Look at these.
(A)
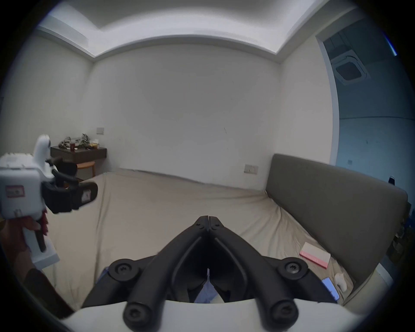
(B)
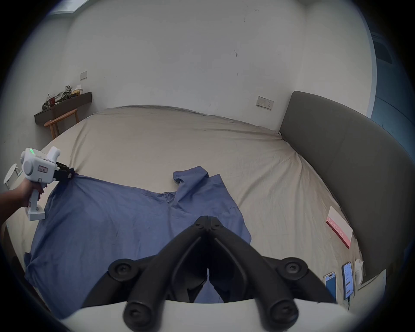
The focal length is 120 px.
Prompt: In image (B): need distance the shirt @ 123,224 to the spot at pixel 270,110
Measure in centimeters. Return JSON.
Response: {"answer_cm": 139.6}

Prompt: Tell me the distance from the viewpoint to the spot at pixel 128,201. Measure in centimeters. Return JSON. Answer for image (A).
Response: {"answer_cm": 74.7}

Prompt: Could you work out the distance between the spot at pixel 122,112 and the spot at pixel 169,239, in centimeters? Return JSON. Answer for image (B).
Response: {"answer_cm": 116.8}

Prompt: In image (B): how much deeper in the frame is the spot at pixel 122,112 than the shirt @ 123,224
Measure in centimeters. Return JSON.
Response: {"answer_cm": 66.2}

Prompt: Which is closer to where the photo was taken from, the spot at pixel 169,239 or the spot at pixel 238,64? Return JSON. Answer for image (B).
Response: {"answer": "spot at pixel 169,239"}

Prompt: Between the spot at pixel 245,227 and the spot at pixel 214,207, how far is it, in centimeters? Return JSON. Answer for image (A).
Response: {"answer_cm": 30.3}

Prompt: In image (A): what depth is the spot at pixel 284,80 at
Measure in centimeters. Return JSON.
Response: {"answer_cm": 115.5}

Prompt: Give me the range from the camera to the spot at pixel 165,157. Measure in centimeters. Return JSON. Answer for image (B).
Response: {"answer_cm": 47.9}

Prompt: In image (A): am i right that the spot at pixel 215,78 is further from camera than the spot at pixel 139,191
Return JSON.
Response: {"answer": true}

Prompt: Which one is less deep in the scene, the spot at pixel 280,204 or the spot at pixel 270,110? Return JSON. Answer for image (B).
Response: {"answer": "spot at pixel 280,204"}

